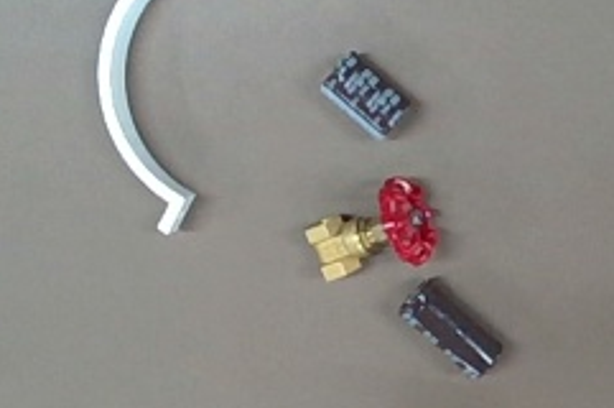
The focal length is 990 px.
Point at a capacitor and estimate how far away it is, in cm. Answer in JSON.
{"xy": [368, 87], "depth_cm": 56.0}
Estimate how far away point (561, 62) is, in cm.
57.1
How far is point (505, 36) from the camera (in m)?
0.572
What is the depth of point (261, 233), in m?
0.608
